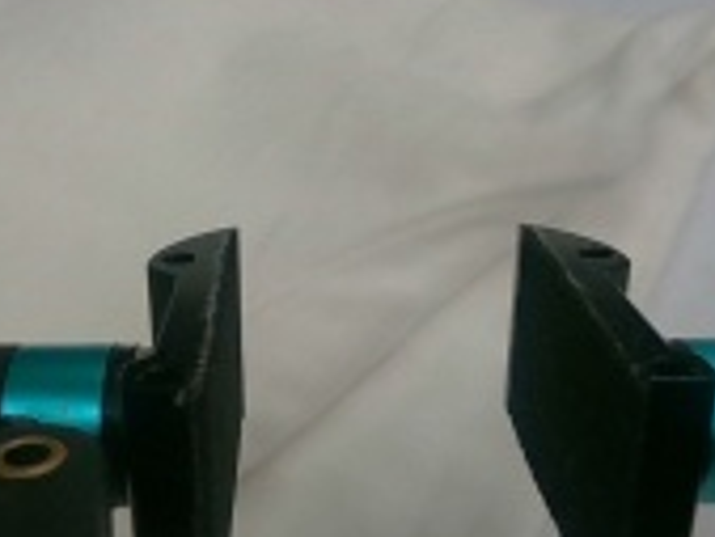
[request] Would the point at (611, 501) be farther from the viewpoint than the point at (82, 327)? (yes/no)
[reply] no
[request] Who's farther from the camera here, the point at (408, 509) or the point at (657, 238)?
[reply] point at (657, 238)
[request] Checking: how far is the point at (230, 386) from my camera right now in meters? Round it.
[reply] 0.10
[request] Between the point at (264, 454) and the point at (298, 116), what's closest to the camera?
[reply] point at (264, 454)
